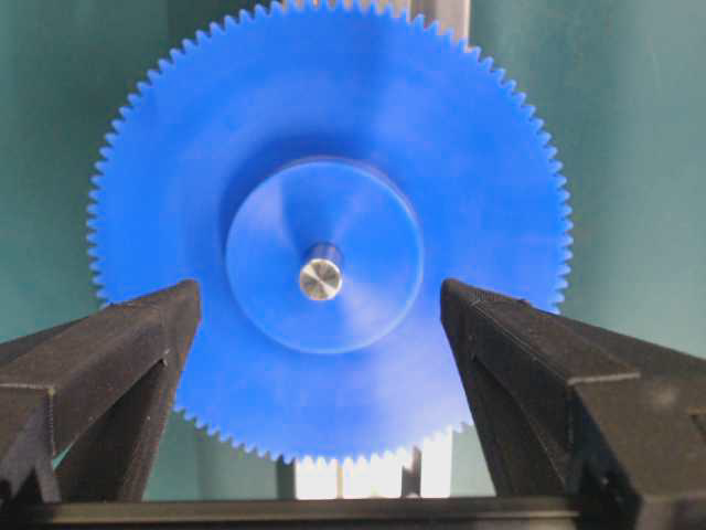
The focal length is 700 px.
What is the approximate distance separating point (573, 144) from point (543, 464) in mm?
159

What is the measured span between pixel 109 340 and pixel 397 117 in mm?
111

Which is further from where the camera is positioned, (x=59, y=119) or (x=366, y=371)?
(x=59, y=119)

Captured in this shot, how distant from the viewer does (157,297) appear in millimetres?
146

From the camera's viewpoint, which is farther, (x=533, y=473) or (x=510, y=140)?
(x=510, y=140)

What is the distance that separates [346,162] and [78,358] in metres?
0.107

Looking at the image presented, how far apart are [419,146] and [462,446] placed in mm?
141

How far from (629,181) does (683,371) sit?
6.98 inches

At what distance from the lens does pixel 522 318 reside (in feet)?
0.411

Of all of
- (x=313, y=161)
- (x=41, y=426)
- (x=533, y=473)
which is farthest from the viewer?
(x=313, y=161)

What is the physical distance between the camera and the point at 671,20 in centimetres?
24.3

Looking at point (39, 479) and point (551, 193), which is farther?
point (551, 193)

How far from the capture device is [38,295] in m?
0.277

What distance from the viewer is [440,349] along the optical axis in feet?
0.716

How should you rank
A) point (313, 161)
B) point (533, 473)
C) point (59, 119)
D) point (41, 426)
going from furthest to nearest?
point (59, 119) > point (313, 161) > point (533, 473) > point (41, 426)

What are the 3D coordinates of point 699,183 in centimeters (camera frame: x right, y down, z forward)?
(13.3, -2.8, 25.8)

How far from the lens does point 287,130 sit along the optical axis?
0.198 metres

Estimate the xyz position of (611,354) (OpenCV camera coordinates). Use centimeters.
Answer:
(4.1, 1.4, 10.5)

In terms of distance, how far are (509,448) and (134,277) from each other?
0.129 metres

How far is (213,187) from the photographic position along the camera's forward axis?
0.203 meters

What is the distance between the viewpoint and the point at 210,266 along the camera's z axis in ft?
0.692

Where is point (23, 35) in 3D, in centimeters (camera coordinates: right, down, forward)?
(-11.4, -8.1, 25.1)

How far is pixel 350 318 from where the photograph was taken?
211mm
